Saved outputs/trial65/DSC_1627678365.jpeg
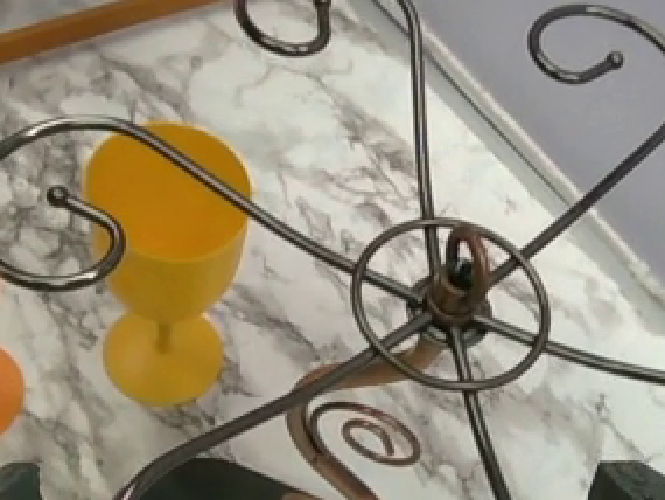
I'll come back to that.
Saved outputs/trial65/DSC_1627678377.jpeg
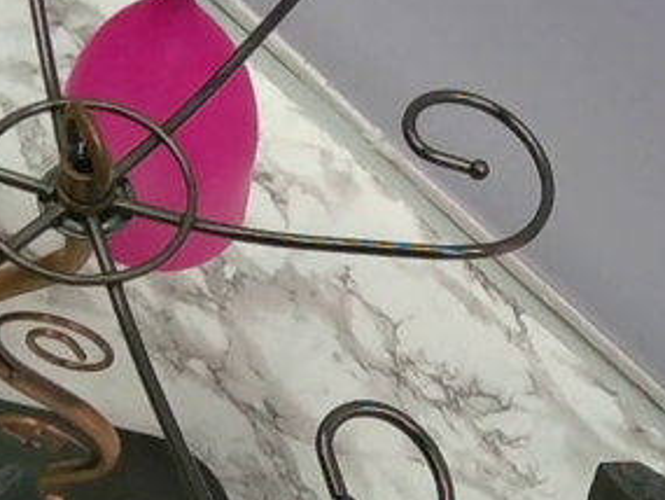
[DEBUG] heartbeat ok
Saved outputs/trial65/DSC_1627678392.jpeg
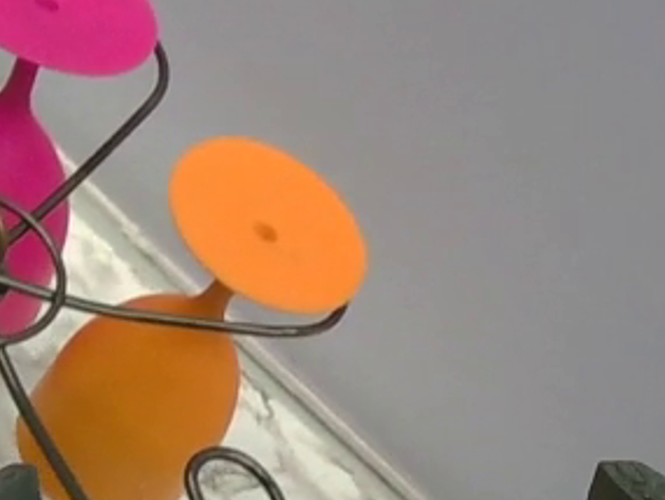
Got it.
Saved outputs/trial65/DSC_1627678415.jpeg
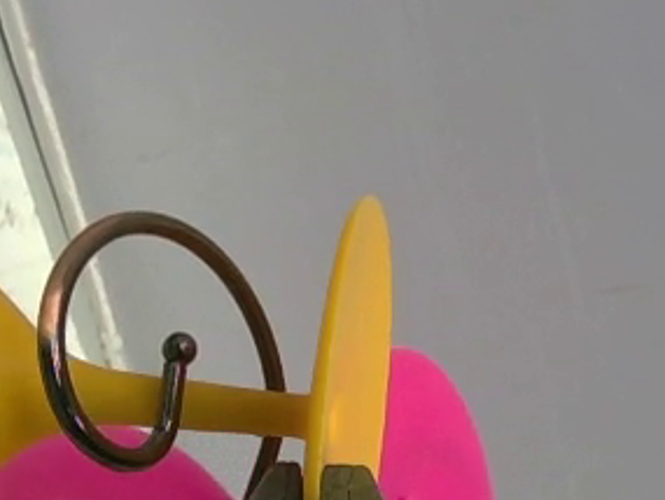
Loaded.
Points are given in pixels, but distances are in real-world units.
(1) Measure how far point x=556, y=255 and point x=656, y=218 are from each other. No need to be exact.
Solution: 5 cm
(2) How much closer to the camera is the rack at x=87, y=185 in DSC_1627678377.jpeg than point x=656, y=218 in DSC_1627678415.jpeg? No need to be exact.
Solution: 23 cm
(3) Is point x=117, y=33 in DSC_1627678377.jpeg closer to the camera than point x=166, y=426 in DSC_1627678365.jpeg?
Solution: yes
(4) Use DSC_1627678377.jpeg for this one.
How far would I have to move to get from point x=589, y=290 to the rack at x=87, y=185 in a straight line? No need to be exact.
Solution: 52 cm
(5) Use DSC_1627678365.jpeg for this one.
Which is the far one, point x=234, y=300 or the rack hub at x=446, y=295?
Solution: point x=234, y=300
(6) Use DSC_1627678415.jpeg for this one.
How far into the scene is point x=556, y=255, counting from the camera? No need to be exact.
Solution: 49 cm
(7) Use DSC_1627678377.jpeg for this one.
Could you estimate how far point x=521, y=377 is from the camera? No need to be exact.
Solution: 64 cm
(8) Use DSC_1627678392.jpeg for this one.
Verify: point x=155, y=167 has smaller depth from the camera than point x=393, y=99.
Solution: no
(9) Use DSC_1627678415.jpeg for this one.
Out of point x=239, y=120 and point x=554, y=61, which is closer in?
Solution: point x=554, y=61
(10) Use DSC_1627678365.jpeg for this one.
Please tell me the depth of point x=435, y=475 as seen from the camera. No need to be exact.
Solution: 57 cm
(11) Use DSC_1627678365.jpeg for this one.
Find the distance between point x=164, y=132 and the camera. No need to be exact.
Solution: 48 cm
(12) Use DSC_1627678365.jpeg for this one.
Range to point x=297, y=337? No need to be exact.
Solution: 61 cm
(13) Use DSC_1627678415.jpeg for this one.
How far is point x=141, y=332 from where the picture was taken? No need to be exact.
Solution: 62 cm
